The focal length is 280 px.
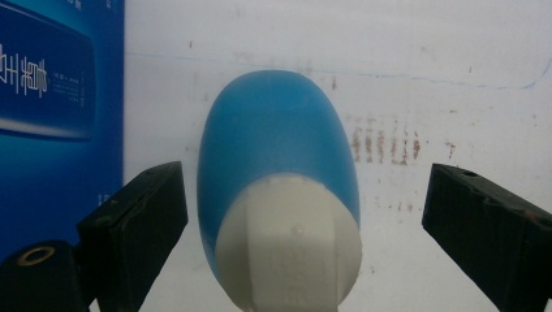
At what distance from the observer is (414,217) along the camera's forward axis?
0.264 meters

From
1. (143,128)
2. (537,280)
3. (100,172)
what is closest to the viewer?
(537,280)

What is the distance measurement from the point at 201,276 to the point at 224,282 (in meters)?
0.218

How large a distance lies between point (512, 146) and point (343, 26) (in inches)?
7.67

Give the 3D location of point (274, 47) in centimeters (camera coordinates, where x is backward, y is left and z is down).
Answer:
(-24.1, 0.2, -9.3)

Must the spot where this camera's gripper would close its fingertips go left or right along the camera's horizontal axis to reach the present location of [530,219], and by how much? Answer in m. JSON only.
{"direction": "right", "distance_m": 0.046}

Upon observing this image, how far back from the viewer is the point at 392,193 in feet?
0.855

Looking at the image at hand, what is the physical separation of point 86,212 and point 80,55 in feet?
0.338

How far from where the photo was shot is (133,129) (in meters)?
0.239

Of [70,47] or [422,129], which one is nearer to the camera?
[70,47]

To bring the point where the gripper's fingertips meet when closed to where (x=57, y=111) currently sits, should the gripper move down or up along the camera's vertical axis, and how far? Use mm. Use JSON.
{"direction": "up", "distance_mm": 33}

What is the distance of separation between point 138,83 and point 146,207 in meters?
0.198

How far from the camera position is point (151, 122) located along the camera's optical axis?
23.9 cm

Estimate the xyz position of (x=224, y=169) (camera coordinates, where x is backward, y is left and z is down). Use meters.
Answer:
(-0.081, 0.015, 0.004)

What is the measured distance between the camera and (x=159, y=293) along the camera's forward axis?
254 millimetres

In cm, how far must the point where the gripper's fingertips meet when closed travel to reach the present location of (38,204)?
14.1

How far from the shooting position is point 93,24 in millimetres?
186

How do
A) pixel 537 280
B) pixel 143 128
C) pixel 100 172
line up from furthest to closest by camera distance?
pixel 143 128 → pixel 100 172 → pixel 537 280

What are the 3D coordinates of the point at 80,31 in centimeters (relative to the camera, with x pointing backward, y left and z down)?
(-17.3, 12.2, -7.7)

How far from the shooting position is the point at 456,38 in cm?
25.0

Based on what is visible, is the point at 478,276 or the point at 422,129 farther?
the point at 422,129

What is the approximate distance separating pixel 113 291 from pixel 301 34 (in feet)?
0.758

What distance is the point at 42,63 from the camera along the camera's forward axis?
0.474 feet

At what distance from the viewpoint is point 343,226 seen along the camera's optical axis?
0.199ft

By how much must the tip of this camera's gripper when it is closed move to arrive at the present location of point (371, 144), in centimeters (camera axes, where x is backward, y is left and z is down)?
(-14.1, -7.6, -1.8)

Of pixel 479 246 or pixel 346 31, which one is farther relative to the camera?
pixel 346 31

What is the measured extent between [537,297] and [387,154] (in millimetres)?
203
